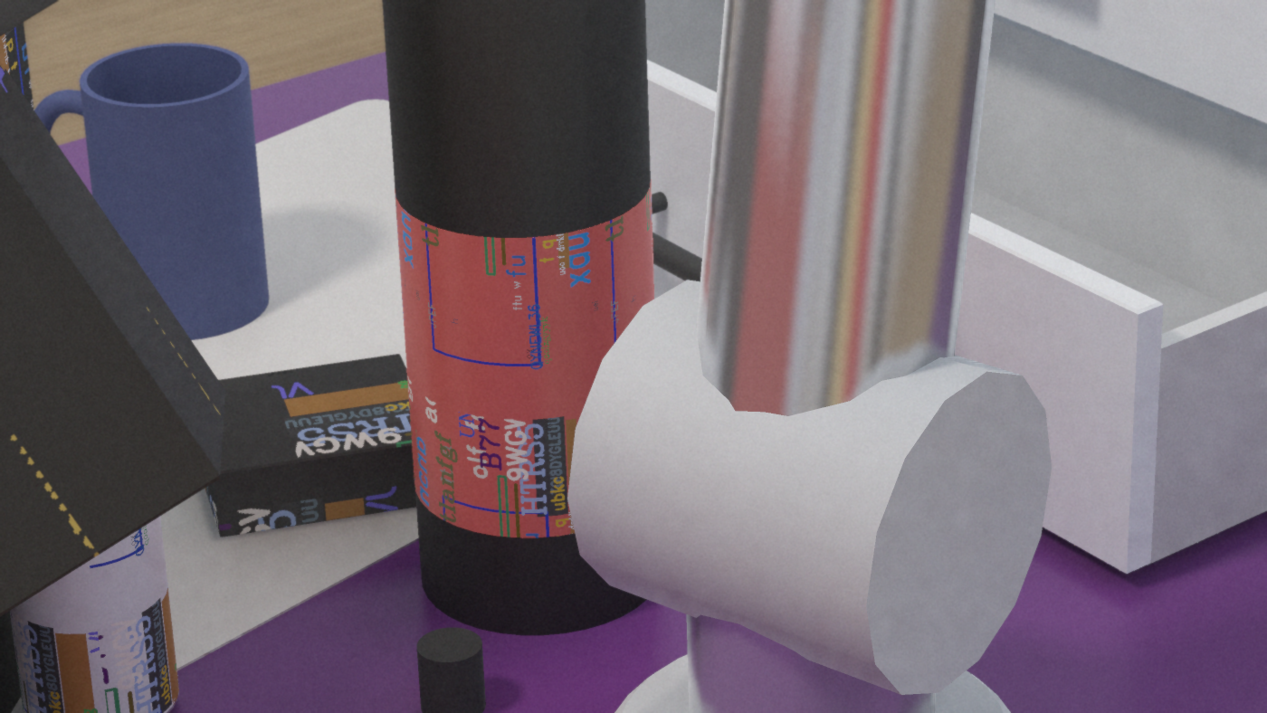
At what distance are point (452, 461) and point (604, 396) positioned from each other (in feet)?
0.547

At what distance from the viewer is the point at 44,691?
3.645 ft

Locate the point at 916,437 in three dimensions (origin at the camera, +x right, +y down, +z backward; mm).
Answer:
(80, 23, -946)

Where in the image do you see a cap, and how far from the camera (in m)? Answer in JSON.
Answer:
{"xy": [451, 671], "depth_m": 1.117}

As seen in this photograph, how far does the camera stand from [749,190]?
95.5cm

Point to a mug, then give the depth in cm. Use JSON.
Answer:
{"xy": [178, 175], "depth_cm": 135.5}

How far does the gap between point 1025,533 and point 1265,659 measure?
0.569ft

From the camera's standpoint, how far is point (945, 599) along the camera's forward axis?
38.74 inches

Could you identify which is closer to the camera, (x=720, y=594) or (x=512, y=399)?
(x=720, y=594)

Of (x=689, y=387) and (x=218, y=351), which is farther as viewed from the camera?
(x=218, y=351)

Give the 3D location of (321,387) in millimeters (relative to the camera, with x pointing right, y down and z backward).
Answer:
(-121, 12, -1287)

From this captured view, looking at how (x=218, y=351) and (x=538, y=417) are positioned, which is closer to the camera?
(x=538, y=417)

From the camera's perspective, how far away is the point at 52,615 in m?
1.094

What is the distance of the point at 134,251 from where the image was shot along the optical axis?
1.374m

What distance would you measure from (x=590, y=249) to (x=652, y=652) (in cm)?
14.9

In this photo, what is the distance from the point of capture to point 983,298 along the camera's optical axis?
3.956ft

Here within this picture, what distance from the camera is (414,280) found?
1136 millimetres

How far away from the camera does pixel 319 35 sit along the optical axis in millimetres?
3447

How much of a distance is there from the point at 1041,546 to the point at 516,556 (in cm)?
19.9
